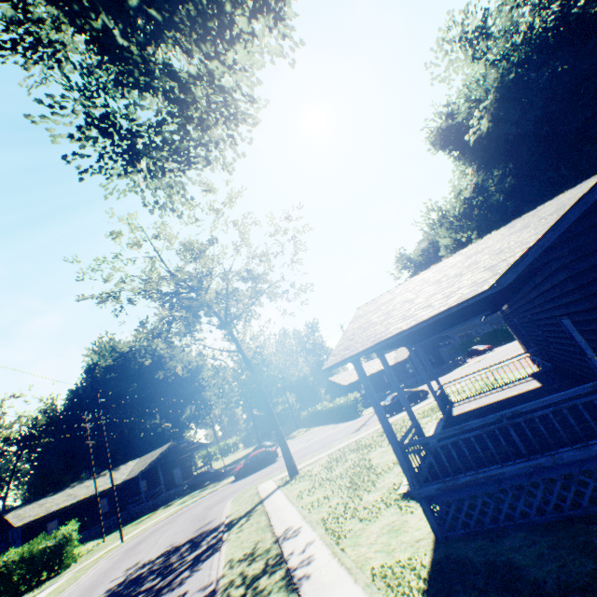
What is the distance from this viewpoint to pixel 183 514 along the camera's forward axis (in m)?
24.1

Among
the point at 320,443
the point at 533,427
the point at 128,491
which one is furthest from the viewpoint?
the point at 128,491

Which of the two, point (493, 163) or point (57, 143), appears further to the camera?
point (493, 163)

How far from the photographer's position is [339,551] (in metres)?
7.93

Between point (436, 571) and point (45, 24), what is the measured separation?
25.5m

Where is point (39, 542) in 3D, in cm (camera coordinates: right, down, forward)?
(-1996, 1881, 2302)

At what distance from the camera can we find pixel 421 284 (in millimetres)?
10336

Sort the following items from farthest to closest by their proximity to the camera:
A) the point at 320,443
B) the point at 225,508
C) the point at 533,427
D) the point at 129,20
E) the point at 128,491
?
the point at 128,491 → the point at 320,443 → the point at 225,508 → the point at 129,20 → the point at 533,427

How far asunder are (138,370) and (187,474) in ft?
76.1

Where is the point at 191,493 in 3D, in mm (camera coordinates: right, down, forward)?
(-12613, 23078, 35250)

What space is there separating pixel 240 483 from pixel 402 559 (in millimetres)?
24226

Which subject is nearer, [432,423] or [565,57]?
[432,423]

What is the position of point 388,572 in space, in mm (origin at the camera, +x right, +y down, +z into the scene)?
(1946, 5919, 6453)

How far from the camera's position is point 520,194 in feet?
60.3

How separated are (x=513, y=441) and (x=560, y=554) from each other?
289 centimetres

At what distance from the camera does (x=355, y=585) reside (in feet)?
20.8

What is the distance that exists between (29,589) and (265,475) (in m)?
17.8

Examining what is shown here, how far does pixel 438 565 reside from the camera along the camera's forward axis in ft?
19.5

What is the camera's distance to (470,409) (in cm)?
1269

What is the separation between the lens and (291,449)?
3556cm

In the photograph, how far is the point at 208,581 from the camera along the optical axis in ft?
32.5

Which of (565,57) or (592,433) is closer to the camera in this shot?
(592,433)

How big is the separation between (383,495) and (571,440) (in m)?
6.36
